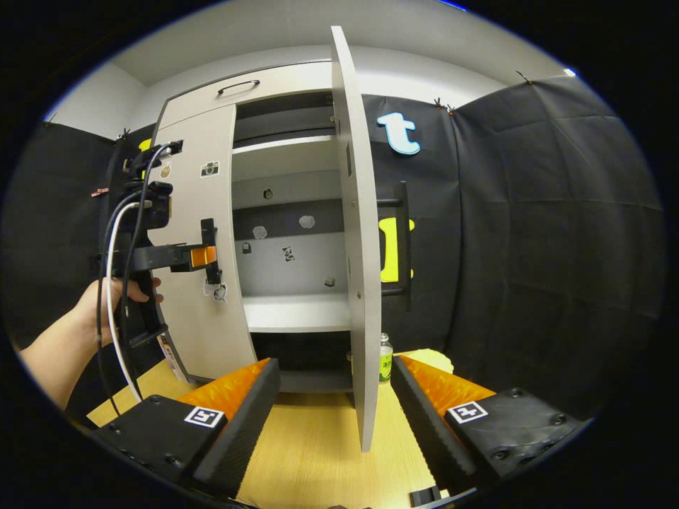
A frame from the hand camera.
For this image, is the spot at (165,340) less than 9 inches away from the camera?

no

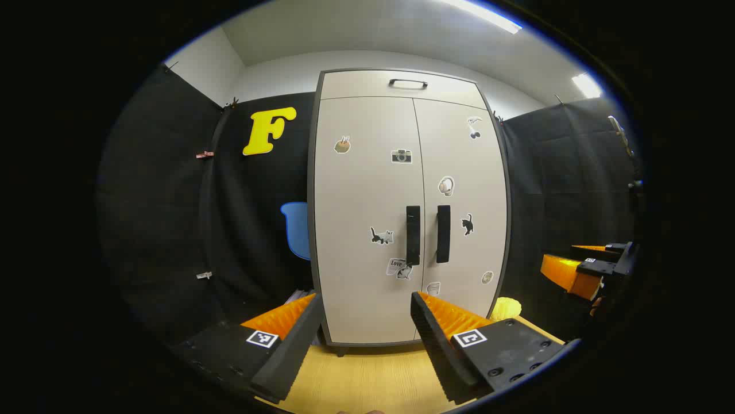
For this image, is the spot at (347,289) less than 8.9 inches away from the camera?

no

